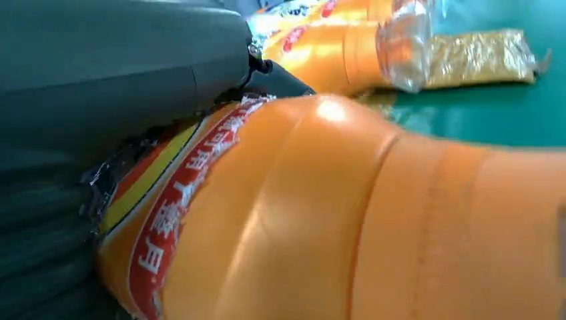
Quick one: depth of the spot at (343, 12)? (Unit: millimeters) Approx. 273 millimeters
